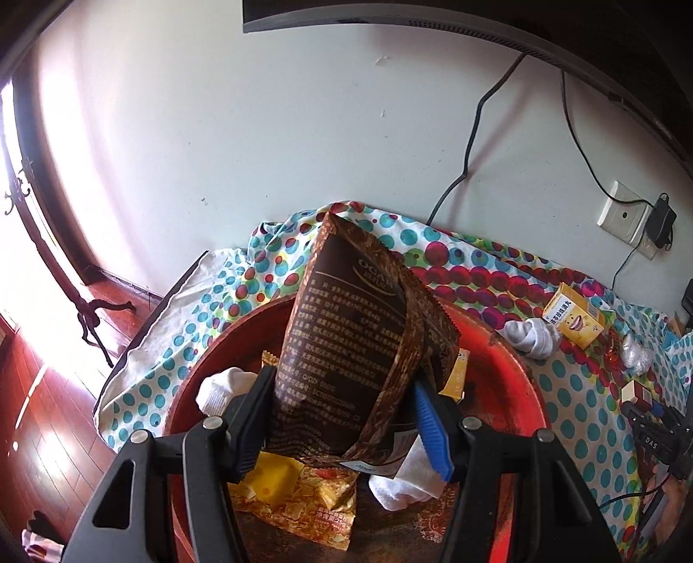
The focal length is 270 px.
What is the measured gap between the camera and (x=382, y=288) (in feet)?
0.322

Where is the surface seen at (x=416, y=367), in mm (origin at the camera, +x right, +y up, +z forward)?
(30, -28, 100)

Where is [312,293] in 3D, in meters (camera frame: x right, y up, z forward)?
(-0.010, 0.002, 0.093)

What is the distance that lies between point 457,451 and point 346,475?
11.8 cm

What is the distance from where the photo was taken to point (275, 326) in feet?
0.856

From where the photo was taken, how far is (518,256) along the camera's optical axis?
34.4 cm

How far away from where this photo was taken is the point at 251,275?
1.254ft

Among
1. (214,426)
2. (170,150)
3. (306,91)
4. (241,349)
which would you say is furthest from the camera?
(170,150)

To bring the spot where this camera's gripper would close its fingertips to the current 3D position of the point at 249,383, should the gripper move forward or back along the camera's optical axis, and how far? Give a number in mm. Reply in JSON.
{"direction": "forward", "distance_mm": 59}

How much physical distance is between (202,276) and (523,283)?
61.9cm

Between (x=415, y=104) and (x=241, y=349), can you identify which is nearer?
(x=241, y=349)

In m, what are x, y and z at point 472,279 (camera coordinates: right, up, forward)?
(0.179, 0.026, 0.333)

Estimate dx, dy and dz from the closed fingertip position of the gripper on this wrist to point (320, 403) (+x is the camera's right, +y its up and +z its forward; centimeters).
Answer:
(-0.7, -0.4, -3.9)

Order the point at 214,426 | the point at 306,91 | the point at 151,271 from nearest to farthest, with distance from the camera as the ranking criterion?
the point at 214,426 → the point at 306,91 → the point at 151,271

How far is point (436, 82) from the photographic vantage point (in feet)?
0.769

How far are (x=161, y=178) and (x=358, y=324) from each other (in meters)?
0.668

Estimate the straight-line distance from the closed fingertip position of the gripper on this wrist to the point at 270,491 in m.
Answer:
0.123

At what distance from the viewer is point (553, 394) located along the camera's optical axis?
0.216 metres

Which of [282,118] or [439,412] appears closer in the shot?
[439,412]

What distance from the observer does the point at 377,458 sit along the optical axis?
0.106 metres

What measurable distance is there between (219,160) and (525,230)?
546 millimetres

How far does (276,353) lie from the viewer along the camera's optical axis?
25.9cm

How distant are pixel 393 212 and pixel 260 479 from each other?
38.7 cm

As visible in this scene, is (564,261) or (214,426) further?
(564,261)

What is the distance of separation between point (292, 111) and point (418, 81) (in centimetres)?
18.9

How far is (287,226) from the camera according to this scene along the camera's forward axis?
40.4 centimetres

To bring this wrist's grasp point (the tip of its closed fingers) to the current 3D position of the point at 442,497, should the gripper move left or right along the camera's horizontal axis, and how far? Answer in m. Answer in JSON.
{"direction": "right", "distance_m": 0.084}
